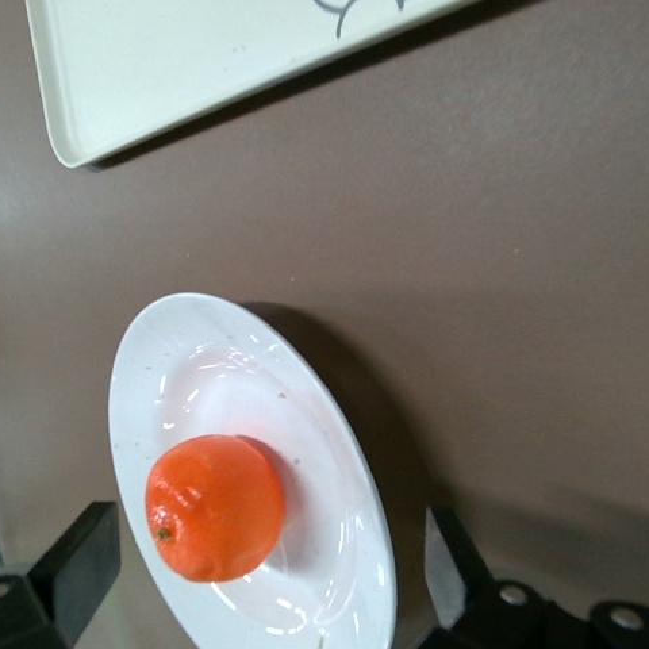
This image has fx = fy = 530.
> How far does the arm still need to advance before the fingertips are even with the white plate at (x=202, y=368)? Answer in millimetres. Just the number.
142
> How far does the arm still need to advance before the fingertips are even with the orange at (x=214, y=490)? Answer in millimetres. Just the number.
85
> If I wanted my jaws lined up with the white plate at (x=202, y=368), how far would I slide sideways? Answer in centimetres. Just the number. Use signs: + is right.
-5
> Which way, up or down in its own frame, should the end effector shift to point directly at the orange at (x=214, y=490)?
down
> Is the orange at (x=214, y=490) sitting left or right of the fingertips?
left
